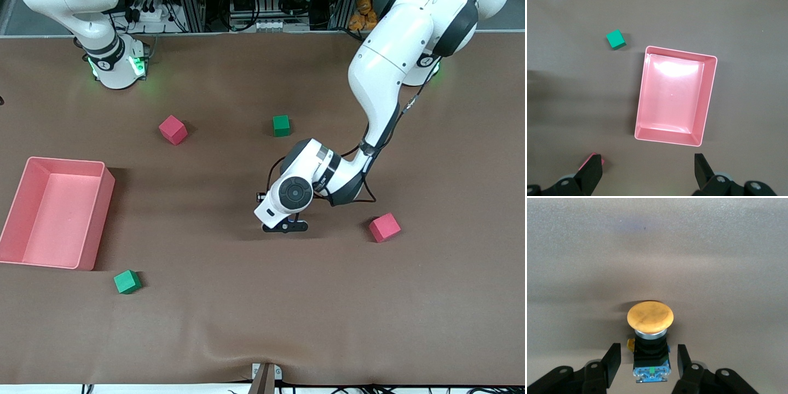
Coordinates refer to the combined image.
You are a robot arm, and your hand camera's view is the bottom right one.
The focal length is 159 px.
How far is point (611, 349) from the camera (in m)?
0.144
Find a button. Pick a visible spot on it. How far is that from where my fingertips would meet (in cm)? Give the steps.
Where the fingertips would meet: at (648, 357), depth ≈ 16.4 cm
Button: at (650, 333), depth ≈ 13.0 cm
Ahead = object depth − fingertip depth = 13.0 − 16.4 = -3.4 cm
Right of the fingertips ≈ 0.4 cm
Down from the fingertips ≈ -3.3 cm
Distance = √(ahead² + right² + down²) = √((-3.4)² + 0.4² + (-3.3)²) = 4.8 cm
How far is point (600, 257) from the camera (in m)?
0.126
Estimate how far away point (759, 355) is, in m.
0.191
